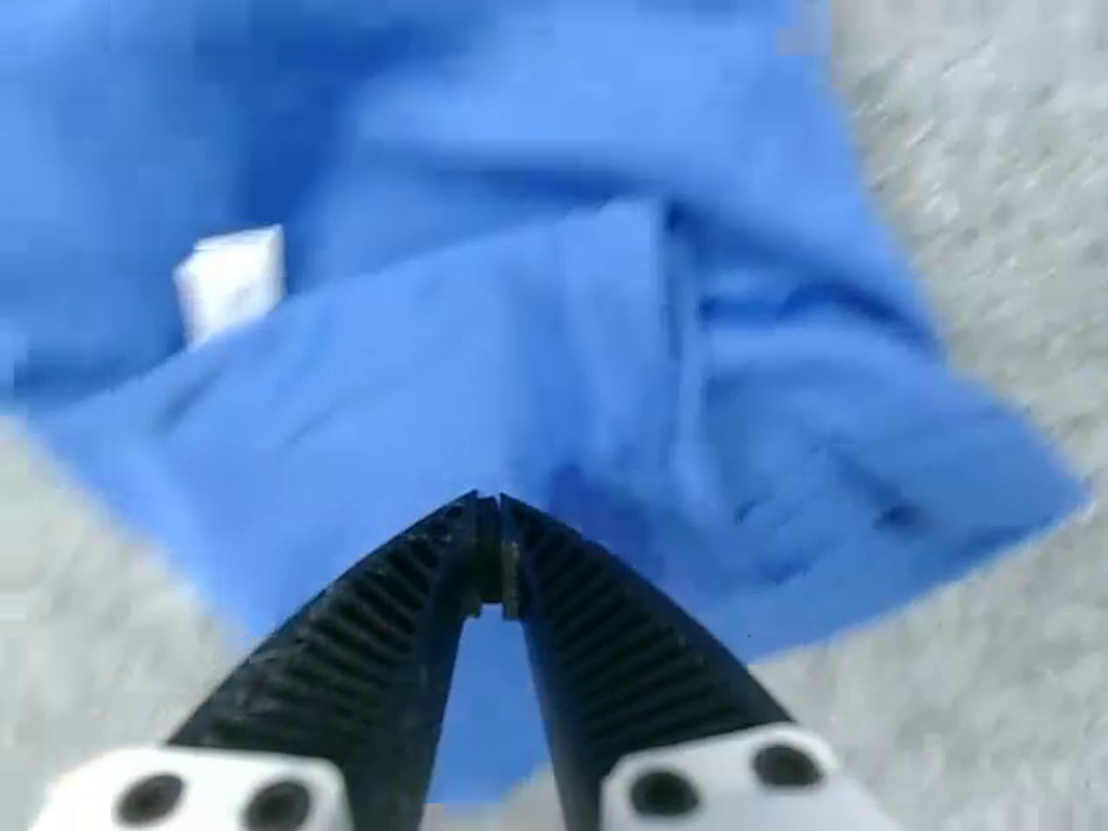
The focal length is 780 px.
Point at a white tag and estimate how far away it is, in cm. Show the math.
Location: (232, 276)
Opposite edges: (178, 295), (283, 275)
Apparent span = sqrt((283 - 178)**2 + (295 - 275)**2) = 107 px
Real span ~ 2.2 cm
Distance from the camera = focal length * real span / apparent span = 780 * 2.2 / 107 = 16.0 cm
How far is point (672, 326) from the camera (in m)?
0.152
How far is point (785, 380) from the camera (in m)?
0.158
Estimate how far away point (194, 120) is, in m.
0.144
